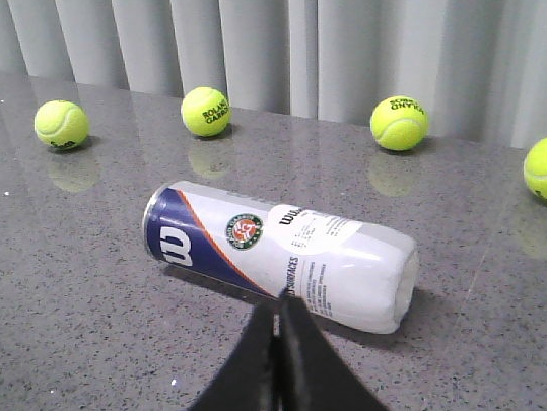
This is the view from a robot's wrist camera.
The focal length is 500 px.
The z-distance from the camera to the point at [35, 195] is 0.58 metres.
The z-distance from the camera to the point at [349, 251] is 0.34 metres.
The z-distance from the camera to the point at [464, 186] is 0.55 metres.
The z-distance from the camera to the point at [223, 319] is 0.38 metres.
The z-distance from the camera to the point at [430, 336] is 0.36 metres.
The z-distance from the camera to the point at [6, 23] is 1.04 metres.
